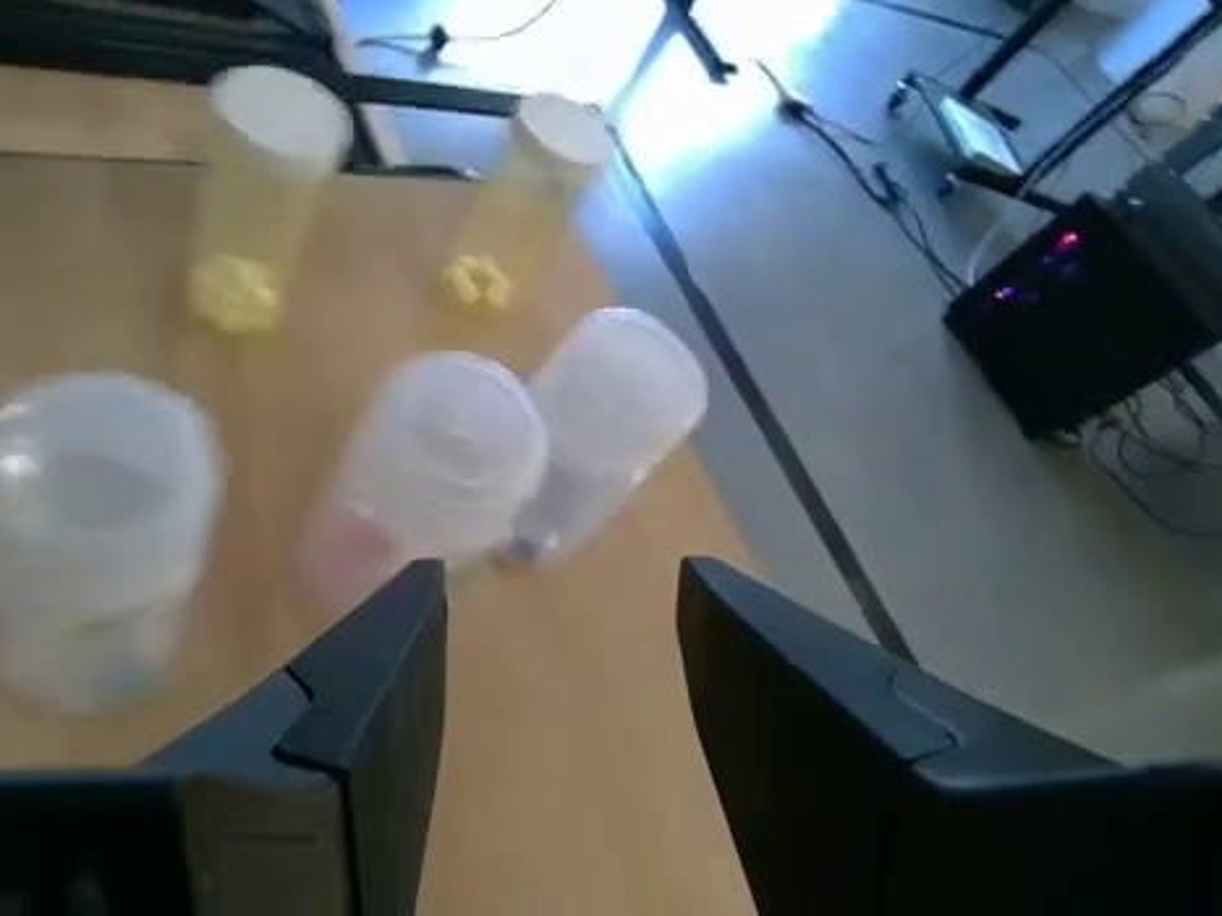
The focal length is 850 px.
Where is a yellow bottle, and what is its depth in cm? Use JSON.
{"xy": [278, 116], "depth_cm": 17.0}
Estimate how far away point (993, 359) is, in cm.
238.7
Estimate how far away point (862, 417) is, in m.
2.05
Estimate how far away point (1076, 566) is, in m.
2.08
